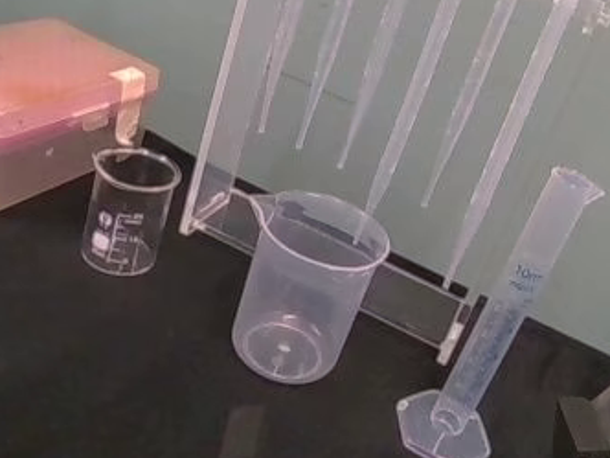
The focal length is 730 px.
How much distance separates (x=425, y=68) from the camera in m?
0.330

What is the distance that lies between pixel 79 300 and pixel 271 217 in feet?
0.312

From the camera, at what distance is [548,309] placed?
2.241ft

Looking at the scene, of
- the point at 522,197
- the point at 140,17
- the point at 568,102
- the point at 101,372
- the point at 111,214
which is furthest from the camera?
the point at 140,17

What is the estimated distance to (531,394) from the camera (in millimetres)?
361

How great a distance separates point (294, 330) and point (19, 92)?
17.6 cm

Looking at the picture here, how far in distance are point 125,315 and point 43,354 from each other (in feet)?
0.133

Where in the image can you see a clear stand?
(245, 87)

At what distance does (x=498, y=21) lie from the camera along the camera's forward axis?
31.1cm

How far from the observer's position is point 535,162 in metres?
0.624

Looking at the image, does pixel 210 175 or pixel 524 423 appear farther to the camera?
pixel 210 175

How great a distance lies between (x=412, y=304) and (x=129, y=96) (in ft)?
0.633

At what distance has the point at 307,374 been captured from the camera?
0.323m

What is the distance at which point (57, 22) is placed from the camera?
0.438 m

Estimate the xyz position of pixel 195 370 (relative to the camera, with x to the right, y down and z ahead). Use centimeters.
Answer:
(-4.5, 5.9, 31.5)

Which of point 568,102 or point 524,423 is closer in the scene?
point 524,423

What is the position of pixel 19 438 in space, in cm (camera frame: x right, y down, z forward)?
(-9.9, 7.3, 26.8)

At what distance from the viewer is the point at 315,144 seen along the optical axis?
716 millimetres
